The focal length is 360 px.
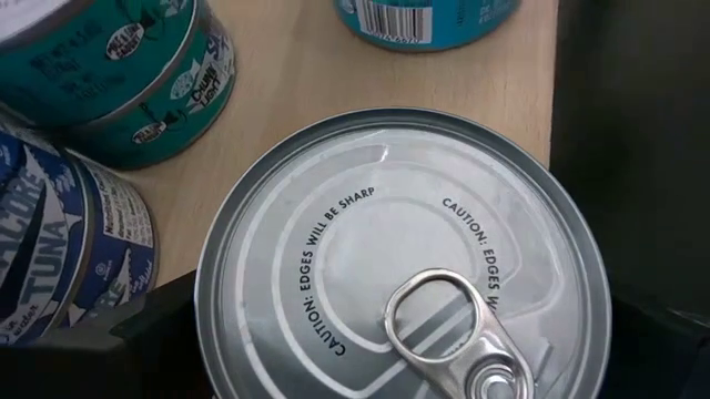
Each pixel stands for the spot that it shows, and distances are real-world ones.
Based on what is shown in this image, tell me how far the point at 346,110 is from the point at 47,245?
0.350ft

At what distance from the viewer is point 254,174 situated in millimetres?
80

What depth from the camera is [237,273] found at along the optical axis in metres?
0.073

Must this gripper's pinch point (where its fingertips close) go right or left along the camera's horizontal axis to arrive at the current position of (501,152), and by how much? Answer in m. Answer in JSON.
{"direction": "right", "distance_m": 0.023}

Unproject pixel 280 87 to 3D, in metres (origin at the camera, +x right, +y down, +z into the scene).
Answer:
(-0.034, -0.051, 0.157)

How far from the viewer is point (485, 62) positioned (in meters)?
0.142

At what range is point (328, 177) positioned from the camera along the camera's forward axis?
0.079 m

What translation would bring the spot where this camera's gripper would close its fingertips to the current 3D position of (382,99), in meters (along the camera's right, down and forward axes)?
(0.000, -0.061, 0.036)

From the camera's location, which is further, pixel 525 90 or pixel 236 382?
pixel 525 90

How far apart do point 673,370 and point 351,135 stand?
75 mm

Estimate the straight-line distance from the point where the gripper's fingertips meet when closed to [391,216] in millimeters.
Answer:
38

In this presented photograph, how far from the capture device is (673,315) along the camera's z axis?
66 millimetres

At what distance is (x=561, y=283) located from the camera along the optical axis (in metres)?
0.070

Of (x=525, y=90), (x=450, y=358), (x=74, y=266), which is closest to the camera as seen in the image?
(x=450, y=358)

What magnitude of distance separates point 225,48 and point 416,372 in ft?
0.490

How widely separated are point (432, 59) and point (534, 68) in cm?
3.9

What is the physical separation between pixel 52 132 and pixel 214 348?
0.110 m

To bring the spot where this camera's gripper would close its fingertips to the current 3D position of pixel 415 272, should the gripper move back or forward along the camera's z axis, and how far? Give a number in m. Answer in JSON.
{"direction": "back", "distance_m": 0.039}

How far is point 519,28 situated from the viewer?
14.5 cm

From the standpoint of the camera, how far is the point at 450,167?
0.261 ft

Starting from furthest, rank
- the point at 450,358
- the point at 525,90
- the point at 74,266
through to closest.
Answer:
the point at 525,90, the point at 74,266, the point at 450,358

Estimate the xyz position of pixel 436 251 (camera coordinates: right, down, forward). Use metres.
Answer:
(0.016, 0.010, 0.072)

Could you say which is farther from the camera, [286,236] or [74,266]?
[74,266]

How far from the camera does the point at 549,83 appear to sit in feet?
0.442

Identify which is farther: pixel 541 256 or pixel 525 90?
pixel 525 90

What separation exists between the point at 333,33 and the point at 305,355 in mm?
141

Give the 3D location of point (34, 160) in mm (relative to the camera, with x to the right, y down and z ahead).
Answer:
(-93, -12, 102)
